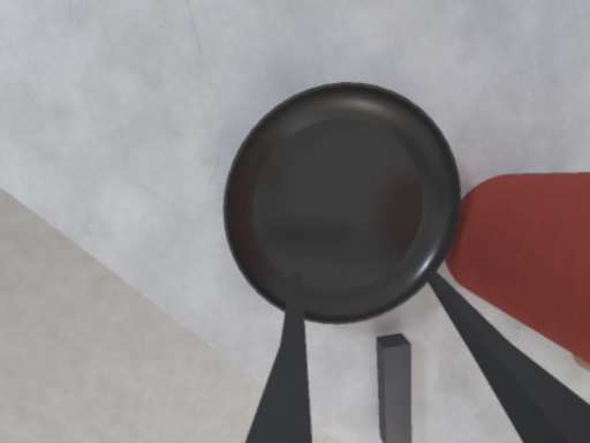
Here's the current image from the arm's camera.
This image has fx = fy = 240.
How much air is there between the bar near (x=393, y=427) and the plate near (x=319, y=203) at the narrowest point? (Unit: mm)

40

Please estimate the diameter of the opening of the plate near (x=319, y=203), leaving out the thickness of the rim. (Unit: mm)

177

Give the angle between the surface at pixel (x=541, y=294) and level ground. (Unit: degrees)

89

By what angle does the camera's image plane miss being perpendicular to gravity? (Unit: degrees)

12

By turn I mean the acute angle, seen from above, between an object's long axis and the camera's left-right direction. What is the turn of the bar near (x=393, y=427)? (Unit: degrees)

84

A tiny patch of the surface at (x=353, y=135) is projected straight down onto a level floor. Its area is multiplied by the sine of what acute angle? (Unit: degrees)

90

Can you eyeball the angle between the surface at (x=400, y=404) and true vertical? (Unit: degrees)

90

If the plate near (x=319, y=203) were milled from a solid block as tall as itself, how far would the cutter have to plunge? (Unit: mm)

18

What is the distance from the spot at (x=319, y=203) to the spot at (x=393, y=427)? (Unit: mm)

229

